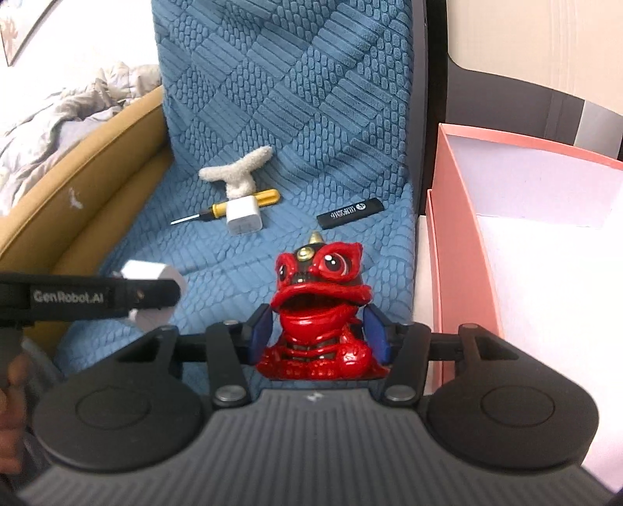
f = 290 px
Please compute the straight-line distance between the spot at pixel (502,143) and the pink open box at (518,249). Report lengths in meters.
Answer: 0.125 m.
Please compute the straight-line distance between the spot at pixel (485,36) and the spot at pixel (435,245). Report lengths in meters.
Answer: 0.234 m.
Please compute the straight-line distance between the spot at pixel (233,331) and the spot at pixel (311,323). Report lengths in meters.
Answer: 0.037 m.
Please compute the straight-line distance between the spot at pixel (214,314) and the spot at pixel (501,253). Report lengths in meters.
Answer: 0.316 m.
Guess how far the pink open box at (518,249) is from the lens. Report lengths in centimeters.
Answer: 27.9 cm.
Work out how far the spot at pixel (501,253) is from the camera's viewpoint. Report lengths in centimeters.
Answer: 27.9 cm.
